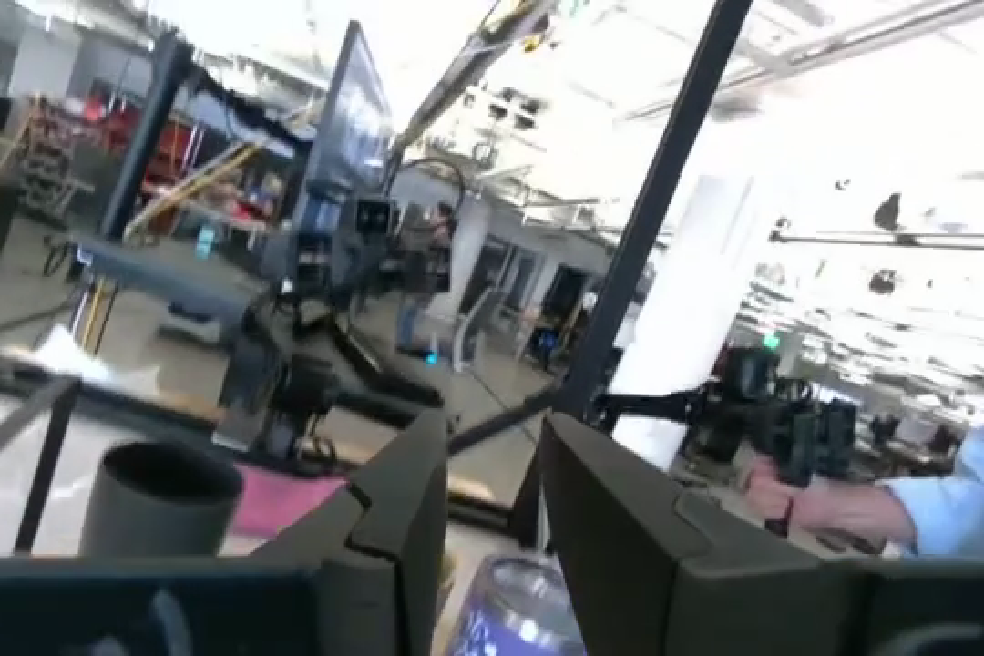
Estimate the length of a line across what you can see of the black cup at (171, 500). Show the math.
Physical span ≈ 7.1 cm
Edge pixels: (90, 500), (237, 500)
Apparent span = 237 − 90 = 147 px
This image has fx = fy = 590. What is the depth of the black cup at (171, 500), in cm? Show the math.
Distance from the camera = focal length × physical span / apparent span = 590 × 7.1 / 147 = 28.5 cm
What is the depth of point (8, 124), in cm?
323.6
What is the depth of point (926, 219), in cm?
332.8
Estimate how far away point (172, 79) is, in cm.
123.0
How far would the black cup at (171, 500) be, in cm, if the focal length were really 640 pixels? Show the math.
Distance from the camera = focal length × physical span / apparent span = 640 × 7.1 / 147 = 30.9 cm
